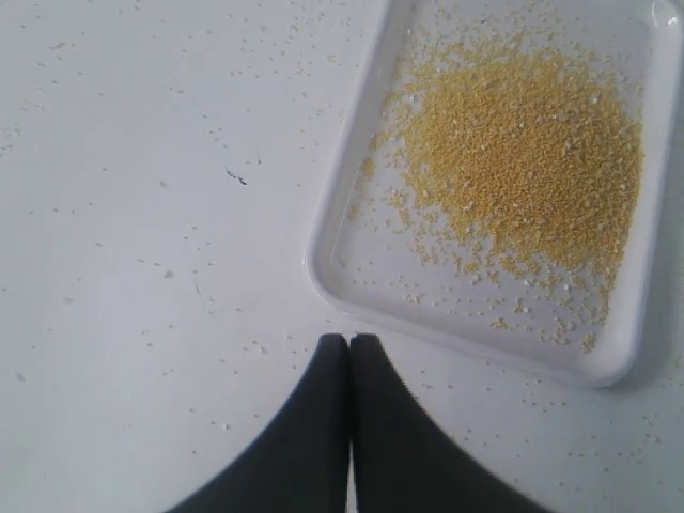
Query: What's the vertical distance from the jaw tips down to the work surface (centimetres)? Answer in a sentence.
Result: The tips are 17.4 cm up.
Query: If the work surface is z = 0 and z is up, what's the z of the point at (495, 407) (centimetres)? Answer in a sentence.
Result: It's 0.0 cm up.
